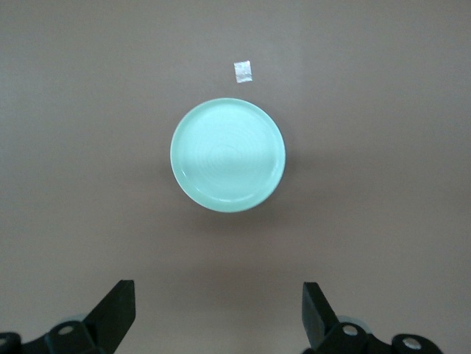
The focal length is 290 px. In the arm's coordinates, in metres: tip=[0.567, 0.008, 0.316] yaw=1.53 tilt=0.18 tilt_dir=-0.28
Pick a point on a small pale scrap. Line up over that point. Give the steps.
Small pale scrap: pixel (243, 69)
Spot straight below the gripper: (239, 166)
Offset right in the picture ~ 0.008 m
Offset up in the picture ~ 0.152 m
Picture right, in the arm's axes = (cos(yaw), sin(yaw)) = (cos(1.53), sin(1.53)) = (0.041, 0.999)
Picture up, in the arm's axes = (-sin(yaw), cos(yaw)) = (-0.999, 0.041)
Move = offset right * picture right + offset up * picture up = 0.008 * (0.041, 0.999) + 0.152 * (-0.999, 0.041) = (-0.152, 0.014) m
New position = tip + move = (0.567, 0.008) + (-0.152, 0.014) = (0.415, 0.022) m
Length of the move = sqrt((-0.152)**2 + 0.014**2) = 0.153 m
Lined up to begin with (within 0.02 m)? 0.153 >= 0.02, so no
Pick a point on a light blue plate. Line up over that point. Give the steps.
Light blue plate: pixel (228, 155)
Spot straight below the gripper: (239, 166)
Offset right in the picture ~ -0.018 m
Offset up in the picture ~ 0.019 m
Picture right, in the arm's axes = (cos(yaw), sin(yaw)) = (cos(1.53), sin(1.53)) = (0.041, 0.999)
Picture up, in the arm's axes = (-sin(yaw), cos(yaw)) = (-0.999, 0.041)
Move = offset right * picture right + offset up * picture up = -0.018 * (0.041, 0.999) + 0.019 * (-0.999, 0.041) = (-0.020, -0.017) m
New position = tip + move = (0.567, 0.008) + (-0.020, -0.017) = (0.547, -0.009) m
Length of the move = sqrt((-0.020)**2 + (-0.017)**2) = 0.026 m
Lined up to begin with (within 0.02 m)? 0.026 >= 0.02, so no
